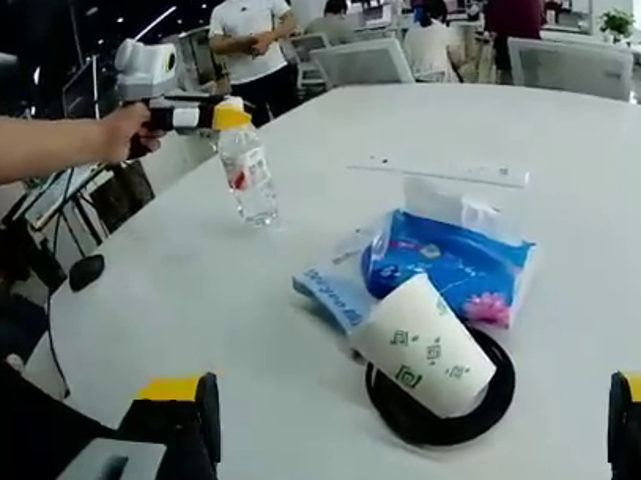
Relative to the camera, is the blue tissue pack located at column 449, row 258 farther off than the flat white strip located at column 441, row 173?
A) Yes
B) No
B) No
